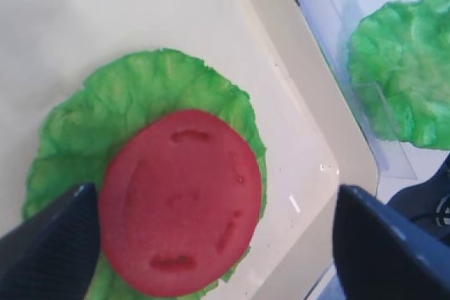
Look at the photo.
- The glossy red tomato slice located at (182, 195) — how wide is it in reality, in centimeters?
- 7.8 cm.
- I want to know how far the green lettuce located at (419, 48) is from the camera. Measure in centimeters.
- 26.0 cm.
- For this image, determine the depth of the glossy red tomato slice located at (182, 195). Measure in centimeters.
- 17.4 cm.
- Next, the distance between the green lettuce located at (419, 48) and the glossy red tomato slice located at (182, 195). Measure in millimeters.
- 180 mm.
